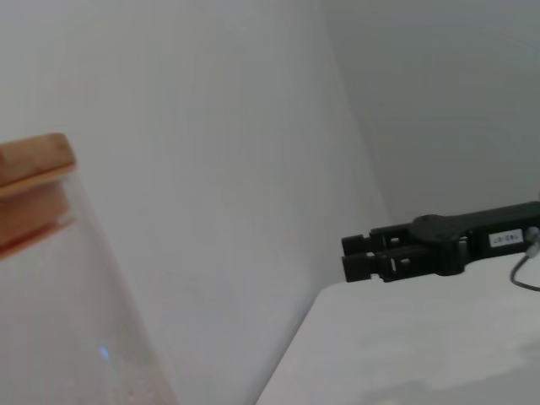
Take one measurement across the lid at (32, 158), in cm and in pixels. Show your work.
Physical span ≈ 1.5 cm
Edges: (27, 138), (39, 183)
Span in the image = √((39 − 27)² + (183 − 138)²) = 47 px
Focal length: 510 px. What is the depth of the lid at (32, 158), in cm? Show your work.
Distance = focal length × physical span / span in the image = 510 × 1.5 / 47 = 16.3 cm
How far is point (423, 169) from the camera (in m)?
1.025
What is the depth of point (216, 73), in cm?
64.5
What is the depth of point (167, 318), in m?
0.492
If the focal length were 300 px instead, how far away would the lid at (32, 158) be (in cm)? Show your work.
Distance = focal length × physical span / span in the image = 300 × 1.5 / 47 = 9.6 cm
